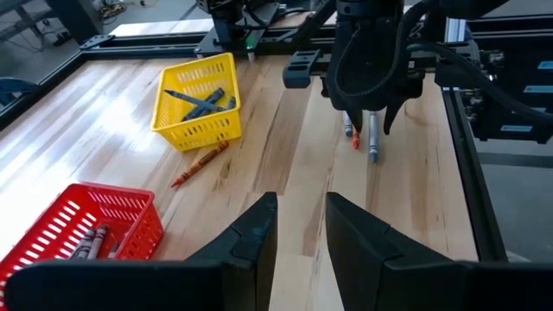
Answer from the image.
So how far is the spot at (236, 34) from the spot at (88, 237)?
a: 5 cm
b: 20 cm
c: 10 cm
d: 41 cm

d: 41 cm

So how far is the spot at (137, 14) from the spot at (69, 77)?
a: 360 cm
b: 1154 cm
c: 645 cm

a: 360 cm

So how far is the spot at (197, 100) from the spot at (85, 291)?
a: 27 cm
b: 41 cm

b: 41 cm

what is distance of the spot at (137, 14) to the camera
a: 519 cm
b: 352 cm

b: 352 cm

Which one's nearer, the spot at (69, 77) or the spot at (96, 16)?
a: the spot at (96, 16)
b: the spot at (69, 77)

b: the spot at (69, 77)

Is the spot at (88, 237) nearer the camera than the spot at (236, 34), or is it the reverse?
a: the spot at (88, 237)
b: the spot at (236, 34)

a: the spot at (88, 237)

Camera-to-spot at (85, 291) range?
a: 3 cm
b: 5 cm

a: 3 cm

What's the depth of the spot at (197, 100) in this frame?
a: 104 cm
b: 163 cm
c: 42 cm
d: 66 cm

c: 42 cm

